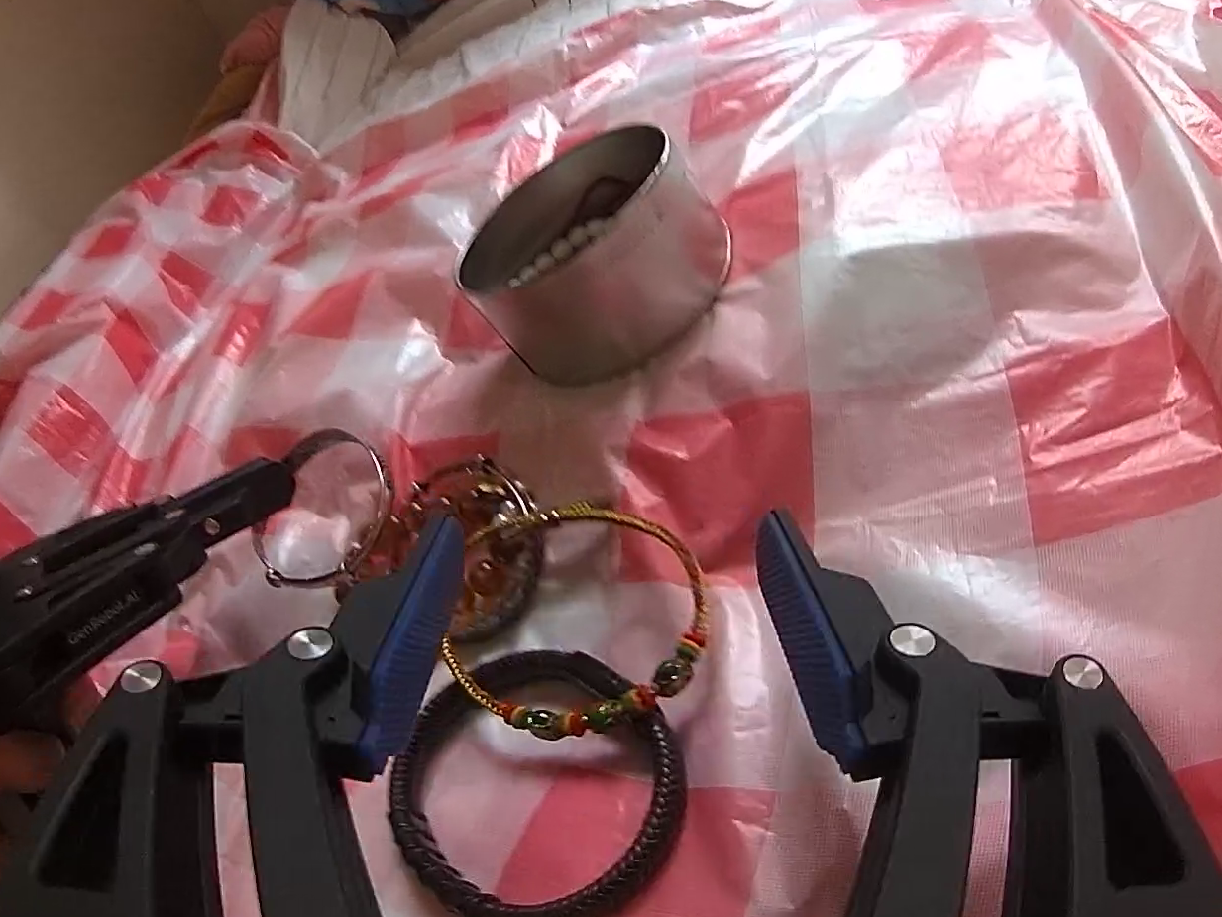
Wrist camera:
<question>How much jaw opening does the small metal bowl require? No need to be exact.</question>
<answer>Roughly 0.09 meters.</answer>
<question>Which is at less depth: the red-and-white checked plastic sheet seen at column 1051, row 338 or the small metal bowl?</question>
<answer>The red-and-white checked plastic sheet.</answer>
